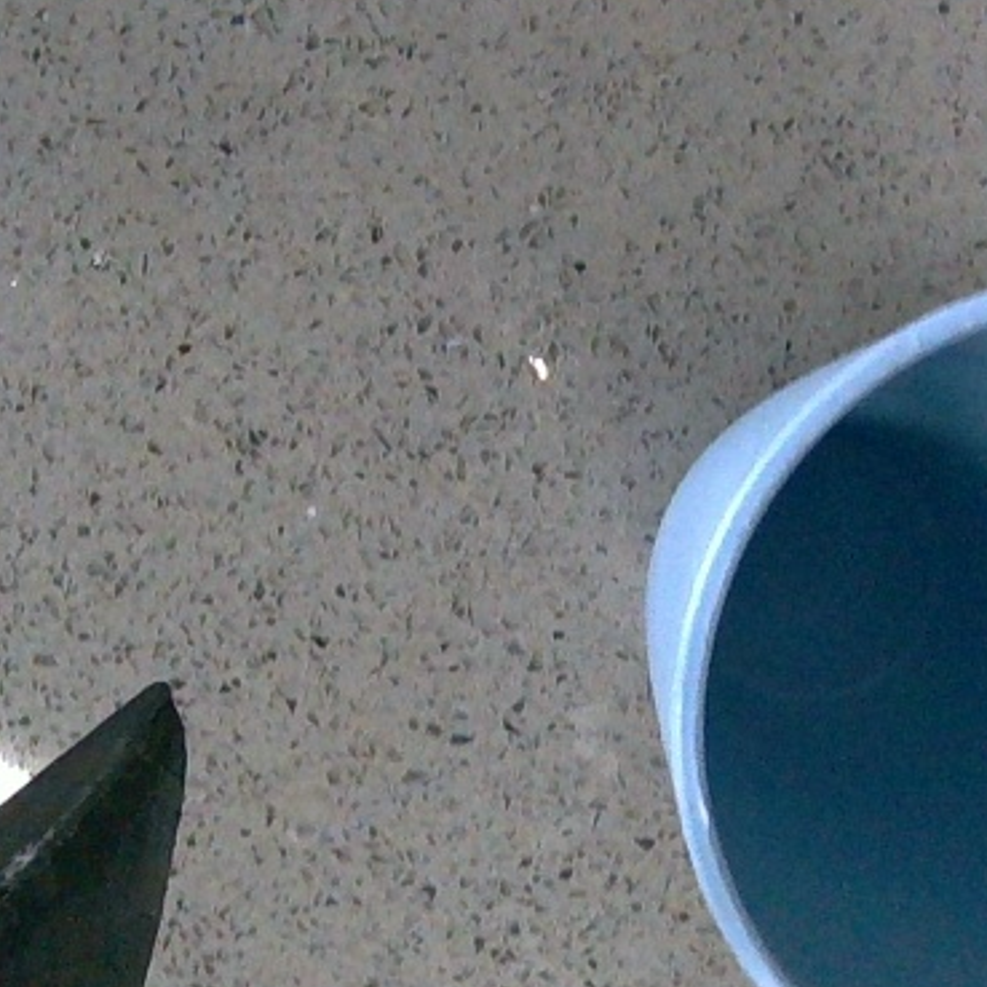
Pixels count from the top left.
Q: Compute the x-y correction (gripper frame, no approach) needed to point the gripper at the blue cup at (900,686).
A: Move the gripper 2.4 in right and 2.3 in down.
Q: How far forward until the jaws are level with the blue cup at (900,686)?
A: About 2.8 in.
